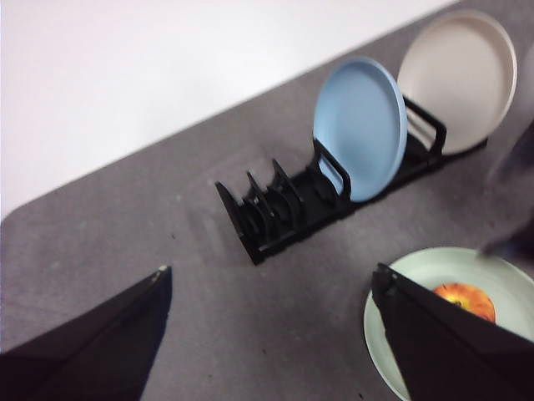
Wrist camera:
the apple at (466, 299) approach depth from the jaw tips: 21.9 centimeters.
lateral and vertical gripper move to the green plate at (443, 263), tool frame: Right: 21.6 centimeters; down: 17.2 centimeters.
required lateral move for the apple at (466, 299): Right.
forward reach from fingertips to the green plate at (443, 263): 31.1 centimeters.
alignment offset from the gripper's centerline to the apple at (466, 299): Right: 20.0 centimeters; down: 16.2 centimeters.
